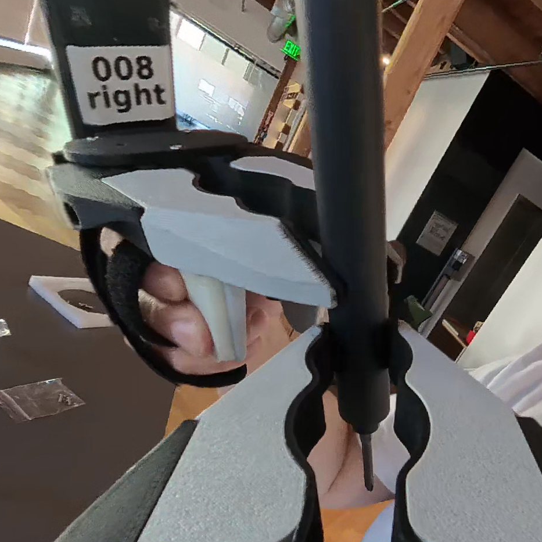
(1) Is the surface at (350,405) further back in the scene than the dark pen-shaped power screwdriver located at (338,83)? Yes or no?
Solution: Yes.
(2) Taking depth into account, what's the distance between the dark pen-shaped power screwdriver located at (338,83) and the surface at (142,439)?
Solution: My estimate is 0.523 m.
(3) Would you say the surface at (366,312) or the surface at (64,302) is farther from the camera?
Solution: The surface at (64,302) is further away.
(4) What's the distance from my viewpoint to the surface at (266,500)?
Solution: Its depth is about 0.073 m.
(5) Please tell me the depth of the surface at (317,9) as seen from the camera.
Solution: It's 0.098 m away.
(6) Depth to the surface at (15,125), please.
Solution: Close to 6.081 m.
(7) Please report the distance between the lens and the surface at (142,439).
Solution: Depth: 0.543 m.
